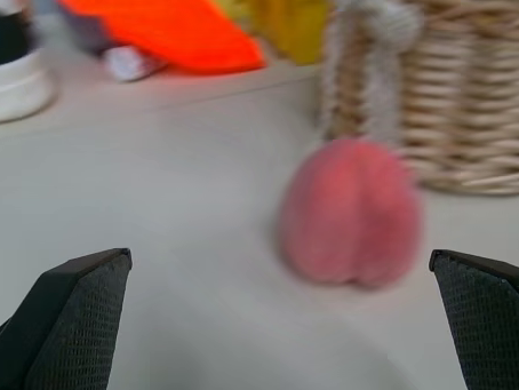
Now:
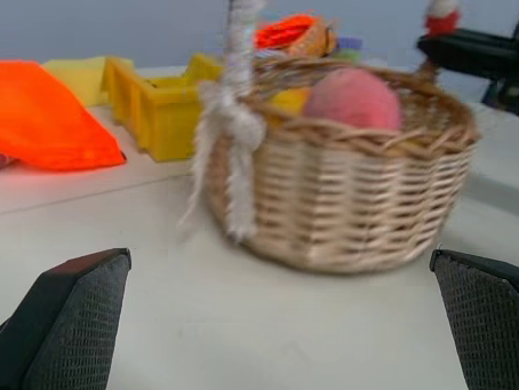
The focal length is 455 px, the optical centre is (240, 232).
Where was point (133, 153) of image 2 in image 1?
[272, 59]
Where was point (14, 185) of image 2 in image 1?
[165, 87]
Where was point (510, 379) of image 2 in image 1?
on the gripper
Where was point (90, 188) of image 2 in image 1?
[235, 87]
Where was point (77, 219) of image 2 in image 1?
[227, 112]
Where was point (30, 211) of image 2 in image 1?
[183, 106]
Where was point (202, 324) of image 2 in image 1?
hidden
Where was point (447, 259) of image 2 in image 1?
on the gripper
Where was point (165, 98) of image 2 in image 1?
out of view
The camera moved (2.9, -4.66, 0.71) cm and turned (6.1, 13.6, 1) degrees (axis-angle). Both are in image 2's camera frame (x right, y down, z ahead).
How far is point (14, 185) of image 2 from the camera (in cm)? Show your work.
Same point in image 1: (165, 87)
Lens distortion: small
Corrected for the turn = (165, 87) rotated by (-6.1, -13.6, -1) degrees = (49, 133)
Parallax in y = 133 - 185 = -52 px
Pixels from centre = 133 - 232 = -99 px
Depth = (focal length × move down - pixels from centre × move ahead) / parallax = (455 × (-4.66) - (-99) × 0.71) / (-52) = (-2120.3 - (-70.29)) / (-52) = -2050.01 / (-52) = 39.4 cm
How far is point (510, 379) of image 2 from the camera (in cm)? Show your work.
Same point in image 1: it moves with the camera, so can't triangulate
Depth by eye ≈ 7.3 cm
